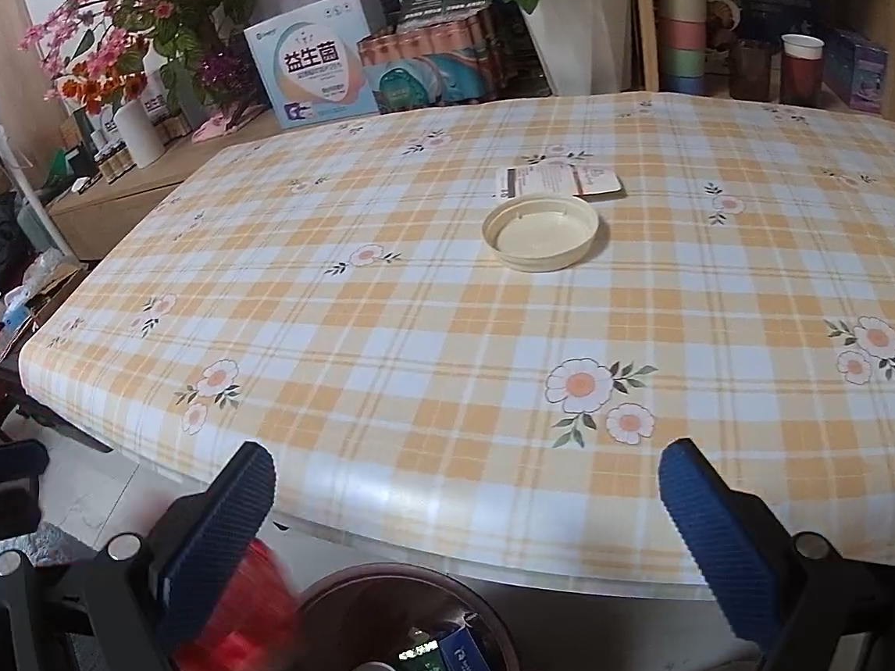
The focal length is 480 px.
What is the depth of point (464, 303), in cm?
34.5
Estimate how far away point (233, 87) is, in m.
1.024
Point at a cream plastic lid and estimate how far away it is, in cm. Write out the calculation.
Position in the image: (539, 230)
Edge pixels: (483, 233), (596, 233)
Size in the image = 596 - 483 = 113 px
Real size ≈ 9.2 cm
Distance = focal length × real size / size in the image = 480 × 9.2 / 113 = 39.1 cm
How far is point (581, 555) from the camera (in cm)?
20.8
